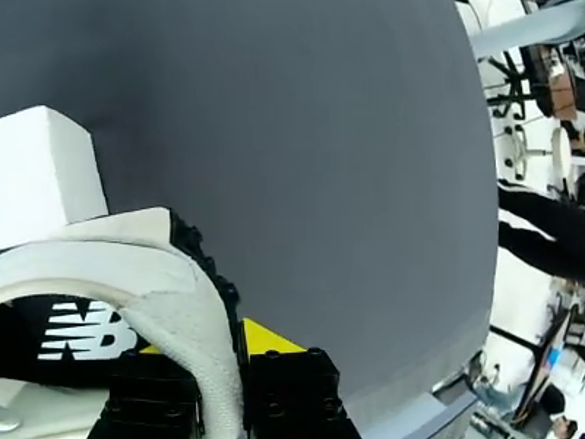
Q: Quick one: depth of the spot at [56, 106]? Use a full sentence.
A: The photo places the spot at [56, 106] at a depth of 9.7 inches.
Q: Quick one: depth of the spot at [202, 91]? Use a full sentence.
A: The photo places the spot at [202, 91] at a depth of 12.2 inches.
Q: Quick one: depth of the white shoebox seen at [8, 160]? Use a full sentence.
A: The photo places the white shoebox seen at [8, 160] at a depth of 5.3 inches.
Q: Quick one: depth of the spot at [104, 209]? Use a full sentence.
A: The photo places the spot at [104, 209] at a depth of 10.7 inches.
Q: Quick one: depth of the spot at [32, 284]? Use a full sentence.
A: The photo places the spot at [32, 284] at a depth of 2.8 inches.
Q: Quick one: depth of the spot at [340, 337]? Use a full sentence.
A: The photo places the spot at [340, 337] at a depth of 16.9 inches.
Q: the depth at the spot at [319, 142]? Use a full sentence.
A: The z-distance from the camera to the spot at [319, 142] is 14.7 inches.
Q: Along the viewing direction, how far away is the spot at [288, 164]? Use a full sentence.
A: The camera is separated from the spot at [288, 164] by 14.2 inches.
